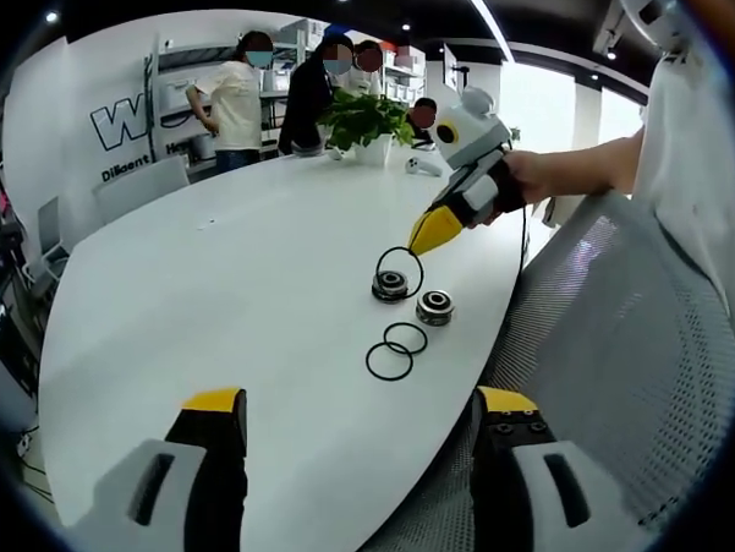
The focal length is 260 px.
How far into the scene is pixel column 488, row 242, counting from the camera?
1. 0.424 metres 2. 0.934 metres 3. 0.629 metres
1. 0.424 metres

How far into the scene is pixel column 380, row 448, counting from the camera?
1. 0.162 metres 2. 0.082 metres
1. 0.162 metres

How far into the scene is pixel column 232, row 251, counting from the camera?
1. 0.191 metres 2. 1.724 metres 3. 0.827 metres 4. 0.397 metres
4. 0.397 metres

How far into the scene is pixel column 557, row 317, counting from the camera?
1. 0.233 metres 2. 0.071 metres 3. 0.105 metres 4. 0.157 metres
1. 0.233 metres

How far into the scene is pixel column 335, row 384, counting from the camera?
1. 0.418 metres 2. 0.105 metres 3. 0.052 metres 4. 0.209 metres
4. 0.209 metres

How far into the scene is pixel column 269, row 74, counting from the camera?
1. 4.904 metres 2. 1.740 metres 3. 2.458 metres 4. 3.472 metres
2. 1.740 metres

